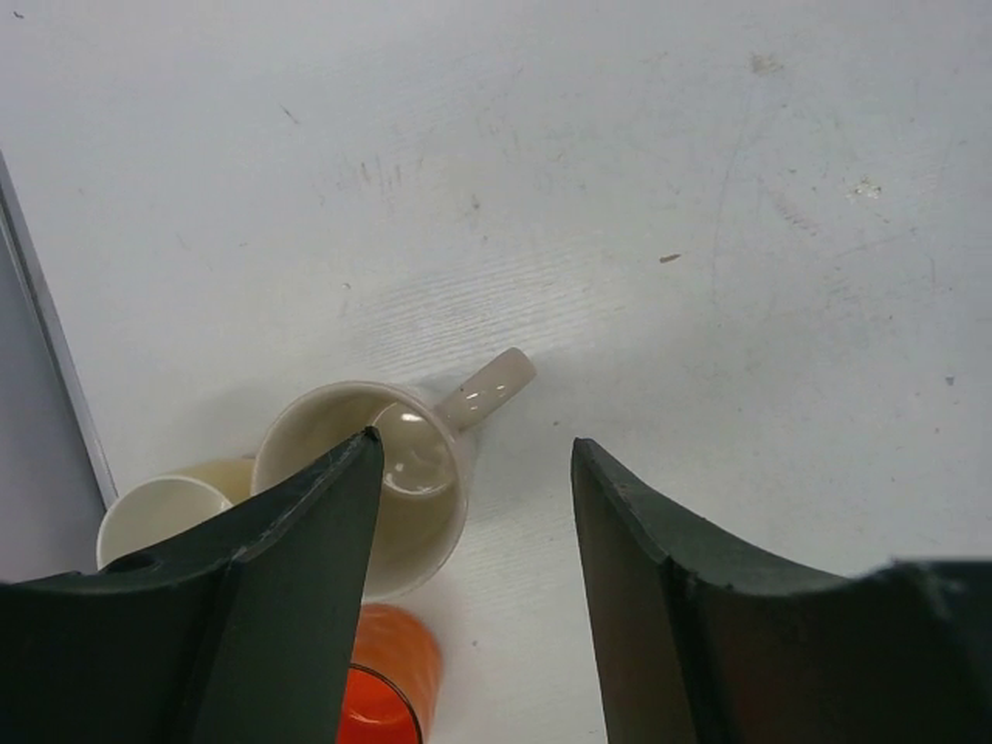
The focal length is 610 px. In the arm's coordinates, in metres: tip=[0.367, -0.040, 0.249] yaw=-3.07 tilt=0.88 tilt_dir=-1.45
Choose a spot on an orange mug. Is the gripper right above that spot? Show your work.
Orange mug: pixel (394, 675)
Where the gripper would land: (511, 403)
Error right in the image ~ -0.057 m
Error up in the image ~ -0.140 m
Image right, in the arm's axes = (cos(yaw), sin(yaw)) = (cos(-3.07), sin(-3.07)) = (-0.997, -0.072)
Image up, in the arm's axes = (-sin(yaw), cos(yaw)) = (0.072, -0.997)
Move = error right * image right + error up * image up = -0.057 * (-0.997, -0.072) + (-0.140) * (0.072, -0.997) = (0.047, 0.144) m
Target = tip + move = (0.367, -0.040) + (0.047, 0.144) = (0.414, 0.104) m
Distance to move = sqrt(0.047**2 + 0.144**2) = 0.151 m
Lined up (within 0.02 m)? 0.151 >= 0.02, so no
